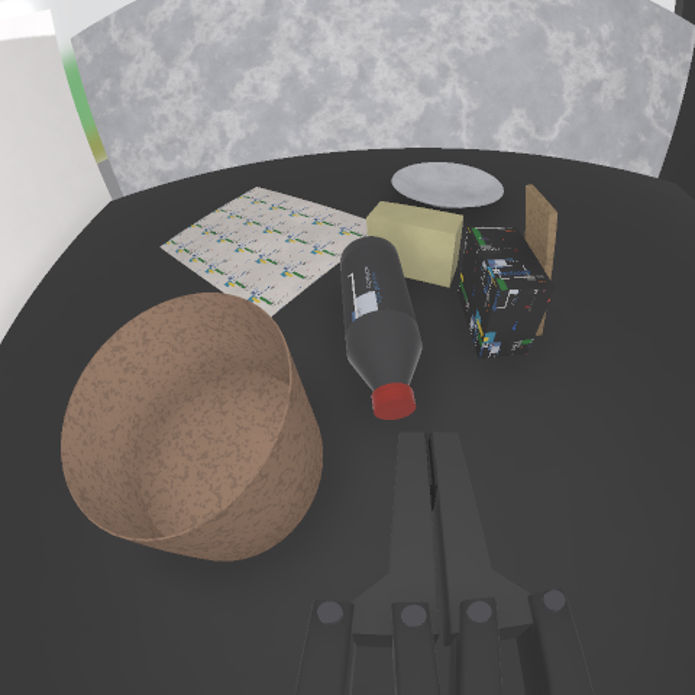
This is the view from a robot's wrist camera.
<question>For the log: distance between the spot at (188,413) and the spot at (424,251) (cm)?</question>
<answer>27.3</answer>
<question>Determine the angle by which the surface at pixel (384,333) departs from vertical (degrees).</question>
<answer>65</answer>
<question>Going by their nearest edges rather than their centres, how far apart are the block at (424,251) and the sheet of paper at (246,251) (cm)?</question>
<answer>2.8</answer>
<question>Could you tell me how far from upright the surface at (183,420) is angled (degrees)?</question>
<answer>90</answer>
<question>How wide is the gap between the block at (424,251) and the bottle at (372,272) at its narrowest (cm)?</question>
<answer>0.7</answer>
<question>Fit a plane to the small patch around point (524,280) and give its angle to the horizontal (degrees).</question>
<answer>0</answer>
